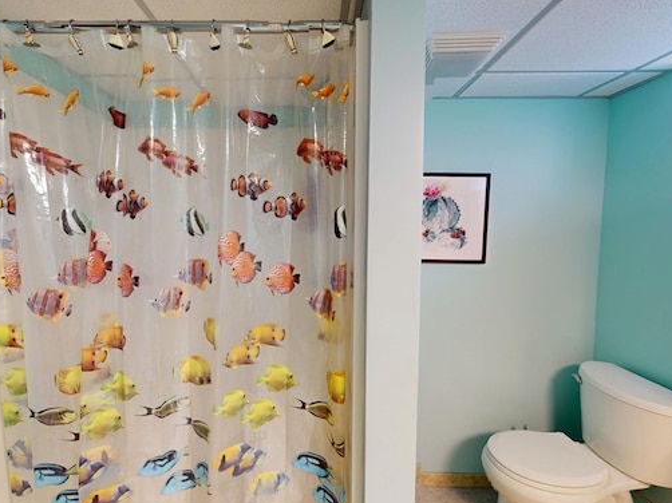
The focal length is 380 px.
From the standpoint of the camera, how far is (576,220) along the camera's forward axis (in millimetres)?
2077

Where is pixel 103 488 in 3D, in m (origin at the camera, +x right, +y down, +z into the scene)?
(-0.69, 0.70, 1.06)

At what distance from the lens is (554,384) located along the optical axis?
214 cm

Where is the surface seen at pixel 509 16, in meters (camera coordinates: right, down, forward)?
(0.51, -0.71, 1.20)

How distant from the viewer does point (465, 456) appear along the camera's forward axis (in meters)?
2.16

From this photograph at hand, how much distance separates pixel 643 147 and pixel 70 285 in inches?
93.3

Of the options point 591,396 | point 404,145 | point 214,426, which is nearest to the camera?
point 404,145

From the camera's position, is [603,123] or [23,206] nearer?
[23,206]

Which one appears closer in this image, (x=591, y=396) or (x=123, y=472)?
(x=123, y=472)

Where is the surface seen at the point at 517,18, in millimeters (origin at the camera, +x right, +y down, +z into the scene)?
(542, -707, 1209)

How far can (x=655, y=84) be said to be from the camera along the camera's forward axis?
5.91 feet

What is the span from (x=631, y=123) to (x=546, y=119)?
0.34m

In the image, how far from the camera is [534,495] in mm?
1561

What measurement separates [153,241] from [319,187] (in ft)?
1.61

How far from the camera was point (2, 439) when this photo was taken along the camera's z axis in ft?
3.44

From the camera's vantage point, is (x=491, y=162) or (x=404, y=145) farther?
(x=491, y=162)

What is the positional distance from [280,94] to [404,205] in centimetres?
47

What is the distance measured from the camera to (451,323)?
210cm

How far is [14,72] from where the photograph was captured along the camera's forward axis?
3.15ft

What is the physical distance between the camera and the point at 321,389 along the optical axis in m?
1.11

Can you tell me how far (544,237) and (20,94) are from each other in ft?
7.42

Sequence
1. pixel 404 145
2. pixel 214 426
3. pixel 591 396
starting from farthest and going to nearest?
pixel 591 396 > pixel 214 426 > pixel 404 145

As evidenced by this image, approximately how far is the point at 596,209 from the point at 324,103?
172cm
